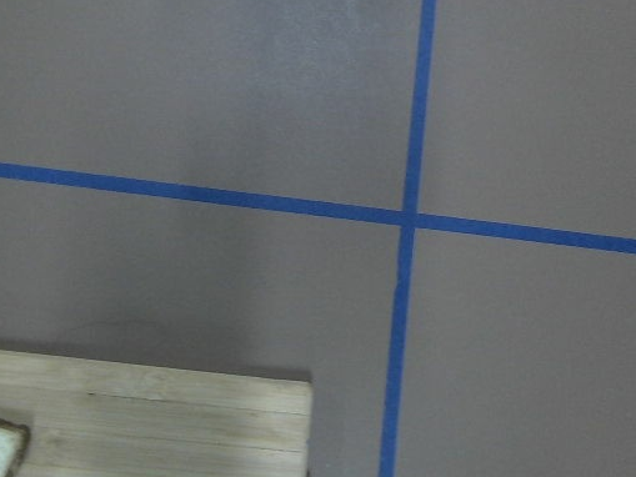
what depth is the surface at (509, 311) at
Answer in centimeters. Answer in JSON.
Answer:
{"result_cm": 39.7}
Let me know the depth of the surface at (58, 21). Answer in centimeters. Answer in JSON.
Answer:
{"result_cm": 40.0}
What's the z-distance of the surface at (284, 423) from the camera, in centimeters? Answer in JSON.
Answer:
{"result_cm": 36.4}
